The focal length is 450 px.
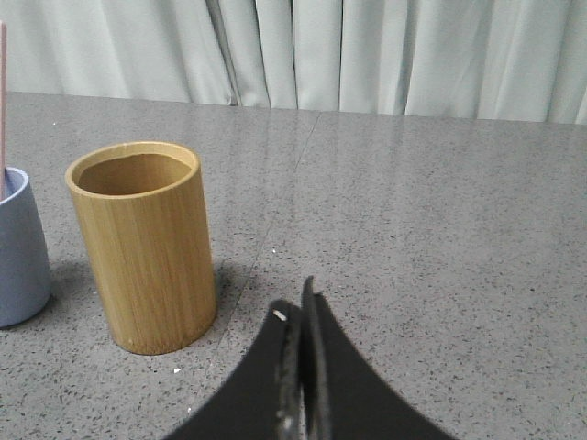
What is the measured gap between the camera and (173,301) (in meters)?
0.30

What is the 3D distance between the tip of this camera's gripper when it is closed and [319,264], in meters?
0.29

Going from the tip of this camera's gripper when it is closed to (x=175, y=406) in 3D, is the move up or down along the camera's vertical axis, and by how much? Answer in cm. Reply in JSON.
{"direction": "down", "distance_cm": 9.3}

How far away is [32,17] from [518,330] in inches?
34.24

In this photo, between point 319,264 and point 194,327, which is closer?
point 194,327

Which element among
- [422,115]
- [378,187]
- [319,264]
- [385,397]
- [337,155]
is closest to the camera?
[385,397]

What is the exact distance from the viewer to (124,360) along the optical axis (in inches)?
12.57

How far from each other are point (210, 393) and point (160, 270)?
3.42 inches

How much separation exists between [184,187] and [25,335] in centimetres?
18.2

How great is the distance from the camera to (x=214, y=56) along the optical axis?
74.4 centimetres

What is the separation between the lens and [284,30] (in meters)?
0.72

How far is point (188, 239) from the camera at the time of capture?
0.957 ft

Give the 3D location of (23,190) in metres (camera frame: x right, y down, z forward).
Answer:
(-0.189, -0.014, 0.322)

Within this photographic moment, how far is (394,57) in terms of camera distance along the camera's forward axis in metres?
0.71

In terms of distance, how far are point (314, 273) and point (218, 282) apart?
0.08 m

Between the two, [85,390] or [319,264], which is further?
[319,264]

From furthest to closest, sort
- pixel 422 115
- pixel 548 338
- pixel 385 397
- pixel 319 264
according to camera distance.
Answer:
pixel 422 115
pixel 319 264
pixel 548 338
pixel 385 397

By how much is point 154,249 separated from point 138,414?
10.3 centimetres

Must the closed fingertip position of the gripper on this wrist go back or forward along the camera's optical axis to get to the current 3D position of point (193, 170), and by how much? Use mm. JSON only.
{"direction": "forward", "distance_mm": 172}

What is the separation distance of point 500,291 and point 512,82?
43.5 cm

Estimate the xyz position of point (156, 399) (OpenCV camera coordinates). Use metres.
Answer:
(-0.086, 0.122, 0.293)

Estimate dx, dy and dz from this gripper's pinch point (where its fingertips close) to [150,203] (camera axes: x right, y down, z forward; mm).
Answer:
(-85, -36, 148)

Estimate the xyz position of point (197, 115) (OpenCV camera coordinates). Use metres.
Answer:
(-0.154, -0.157, 0.750)

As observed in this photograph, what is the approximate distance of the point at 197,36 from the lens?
756 millimetres

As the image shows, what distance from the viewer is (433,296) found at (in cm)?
37.3

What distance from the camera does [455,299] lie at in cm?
36.9
